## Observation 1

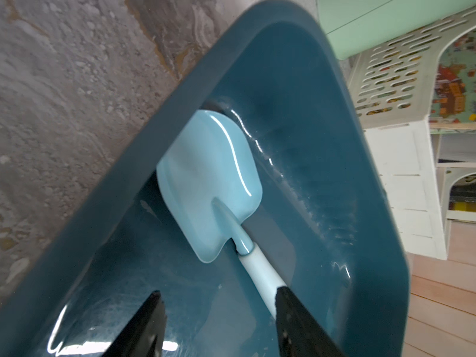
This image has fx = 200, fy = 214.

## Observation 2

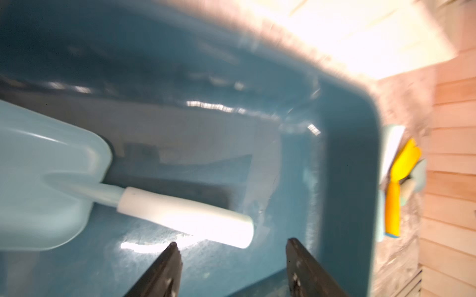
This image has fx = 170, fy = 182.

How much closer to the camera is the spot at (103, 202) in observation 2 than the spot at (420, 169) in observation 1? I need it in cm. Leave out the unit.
13.0
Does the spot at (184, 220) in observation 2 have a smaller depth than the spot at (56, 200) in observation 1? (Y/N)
N
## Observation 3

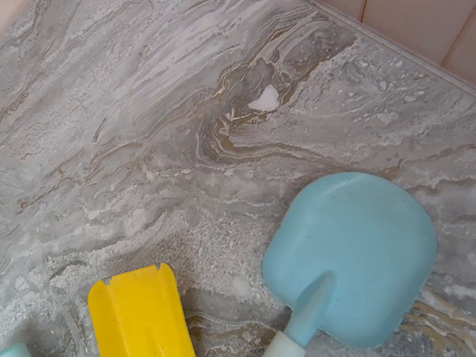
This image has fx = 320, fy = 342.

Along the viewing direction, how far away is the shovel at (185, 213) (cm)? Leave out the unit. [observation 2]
12.8
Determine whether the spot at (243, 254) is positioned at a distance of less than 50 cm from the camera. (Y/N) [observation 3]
Y
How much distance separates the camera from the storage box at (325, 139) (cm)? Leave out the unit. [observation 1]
14.9
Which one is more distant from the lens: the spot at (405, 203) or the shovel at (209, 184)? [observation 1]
spot at (405, 203)
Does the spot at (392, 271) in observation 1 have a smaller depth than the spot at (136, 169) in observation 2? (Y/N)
N
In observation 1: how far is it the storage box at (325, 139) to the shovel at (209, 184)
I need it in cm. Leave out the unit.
8.8
